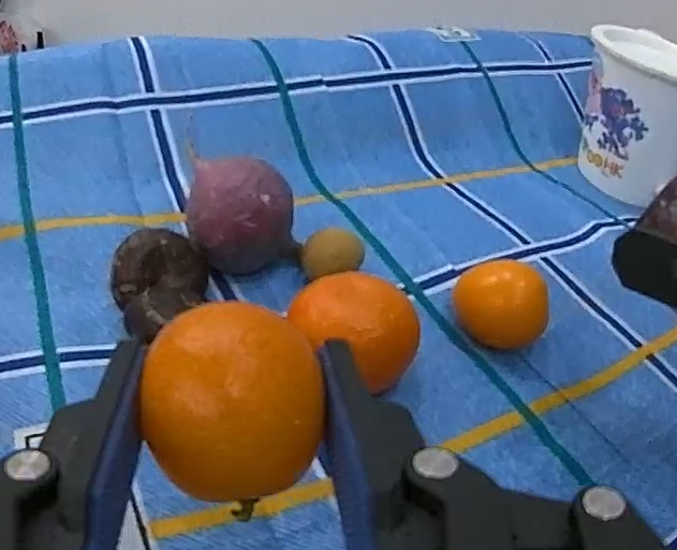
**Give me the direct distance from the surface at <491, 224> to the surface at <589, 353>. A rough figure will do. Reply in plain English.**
About 4 inches apart.

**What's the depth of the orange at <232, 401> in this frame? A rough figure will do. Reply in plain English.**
The orange at <232, 401> sits about 4 inches away.

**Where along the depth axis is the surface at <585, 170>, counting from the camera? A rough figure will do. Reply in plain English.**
Depth: 14 inches.

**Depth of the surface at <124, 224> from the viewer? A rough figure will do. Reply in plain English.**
10 inches from the camera.

